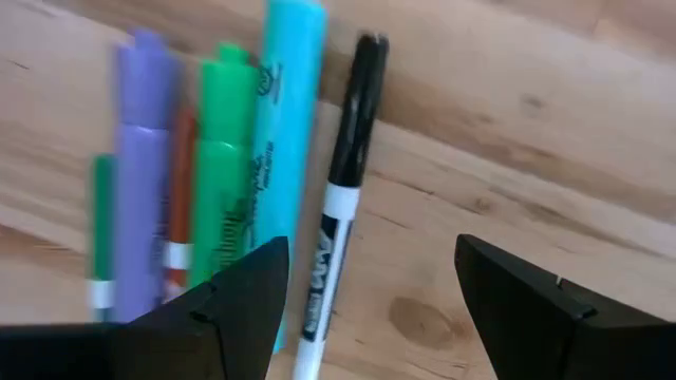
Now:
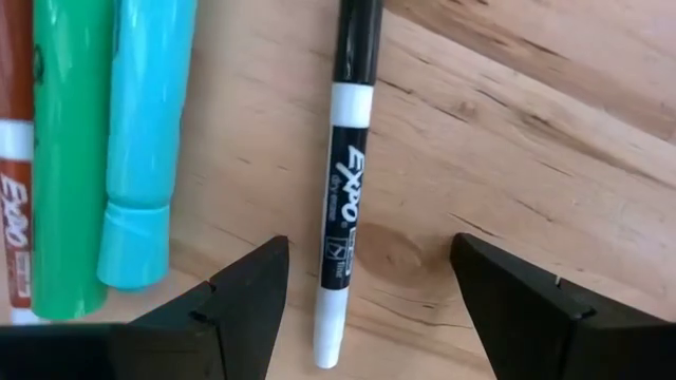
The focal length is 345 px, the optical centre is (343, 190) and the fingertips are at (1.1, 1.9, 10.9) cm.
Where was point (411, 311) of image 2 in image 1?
[443, 370]
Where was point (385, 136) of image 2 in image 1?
[412, 228]
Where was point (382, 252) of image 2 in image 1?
[416, 321]
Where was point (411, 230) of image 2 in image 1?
[440, 304]
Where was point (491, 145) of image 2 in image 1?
[503, 231]
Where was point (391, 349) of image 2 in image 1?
out of view
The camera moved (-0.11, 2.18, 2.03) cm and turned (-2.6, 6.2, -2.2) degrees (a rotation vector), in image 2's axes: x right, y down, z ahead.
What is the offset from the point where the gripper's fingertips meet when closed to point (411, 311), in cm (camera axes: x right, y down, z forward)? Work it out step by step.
Same point in image 1: (443, 370)
Lens distortion: small
With the camera's turn undone = (443, 370) rotated by (2.6, -6.2, 2.2) degrees = (396, 349)
Shift in y = 349 - 311 = 38 px
Pixels from centre = 349 - 190 = 159 px
Depth = (focal length * move down - pixels from centre * move ahead) / shift = (345 * 2.18 - 159 * 2.03) / 38 = (752.1 - 322.77) / 38 = 429.33 / 38 = 11.3 cm
Right of the camera = (x - centre x) * depth / focal length = (411 - 343) * 11.3 / 345 = 2.2 cm
Down from the camera = (y - centre y) * depth / focal length = (311 - 190) * 11.3 / 345 = 4.0 cm
Offset = (right, down, depth) - fingertips = (2.2, 4.0, 11.3) - (1.1, 1.9, 10.9) = (1.1, 2.1, 0.4) cm
If I closed now, would that point be between the fingertips? no
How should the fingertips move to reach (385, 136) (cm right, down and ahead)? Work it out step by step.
Same point in image 1: (412, 228)
Lens distortion: small
With the camera's turn undone = (412, 228) rotated by (2.6, -6.2, 2.2) degrees = (372, 214)
Shift in y = 214 - 136 = 78 px
Pixels from centre = 214 - 190 = 24 px
Depth = (focal length * move down - pixels from centre * move ahead) / shift = (345 * 2.18 - 24 * 2.03) / 78 = (752.1 - 48.72) / 78 = 703.38 / 78 = 9.0 cm
Right of the camera = (x - centre x) * depth / focal length = (385 - 343) * 9.0 / 345 = 1.1 cm
Down from the camera = (y - centre y) * depth / focal length = (136 - 190) * 9.0 / 345 = -1.4 cm
Offset = (right, down, depth) - fingertips = (1.1, -1.4, 9.0) - (1.1, 1.9, 10.9) = (0.0, -3.3, -1.9) cm
If I closed now, would that point be between the fingertips? no
